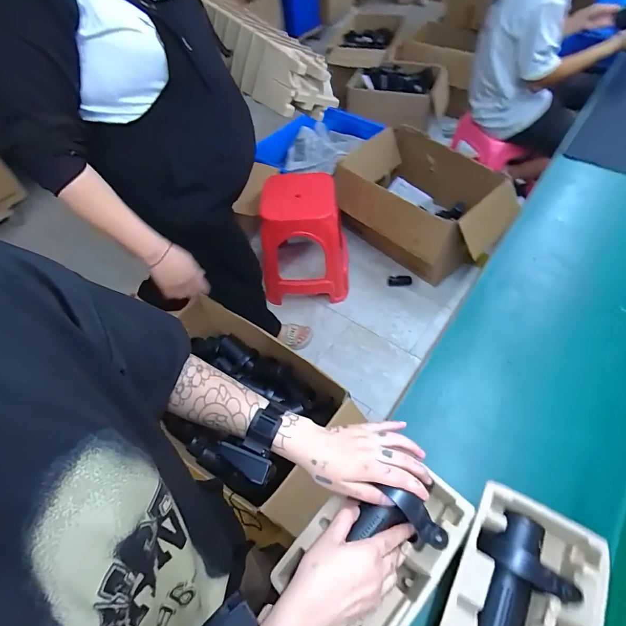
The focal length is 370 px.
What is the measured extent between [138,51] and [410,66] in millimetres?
2236

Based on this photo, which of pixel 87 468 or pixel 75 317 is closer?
pixel 87 468

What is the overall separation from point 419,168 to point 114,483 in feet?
6.037

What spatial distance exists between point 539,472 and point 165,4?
1057mm

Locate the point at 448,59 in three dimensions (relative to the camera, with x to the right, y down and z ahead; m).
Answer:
(0.846, -1.581, 2.248)

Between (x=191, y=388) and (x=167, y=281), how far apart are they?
0.411 meters

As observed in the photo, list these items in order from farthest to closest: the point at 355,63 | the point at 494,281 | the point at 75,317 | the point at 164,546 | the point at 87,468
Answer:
1. the point at 355,63
2. the point at 494,281
3. the point at 164,546
4. the point at 75,317
5. the point at 87,468

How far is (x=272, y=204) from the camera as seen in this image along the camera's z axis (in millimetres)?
1431

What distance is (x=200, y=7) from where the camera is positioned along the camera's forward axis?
765 mm

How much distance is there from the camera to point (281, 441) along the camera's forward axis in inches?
17.67

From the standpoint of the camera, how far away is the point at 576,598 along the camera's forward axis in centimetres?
39.6

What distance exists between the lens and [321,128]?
204.3cm

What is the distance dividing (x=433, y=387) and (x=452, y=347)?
0.320 ft

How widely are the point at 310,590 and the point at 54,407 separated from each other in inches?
11.32

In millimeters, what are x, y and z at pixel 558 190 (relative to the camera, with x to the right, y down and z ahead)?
(631, -315, 919)

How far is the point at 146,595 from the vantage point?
0.905 feet

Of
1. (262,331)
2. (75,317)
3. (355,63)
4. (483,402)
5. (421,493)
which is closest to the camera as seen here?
(75,317)

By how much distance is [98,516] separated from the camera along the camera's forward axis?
229mm

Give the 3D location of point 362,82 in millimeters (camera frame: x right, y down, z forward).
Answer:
(303, -1410, 2219)

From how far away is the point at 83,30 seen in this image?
1.940 ft

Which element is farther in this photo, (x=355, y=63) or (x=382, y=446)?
(x=355, y=63)

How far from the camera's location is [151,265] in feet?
2.506

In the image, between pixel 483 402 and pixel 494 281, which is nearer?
pixel 483 402
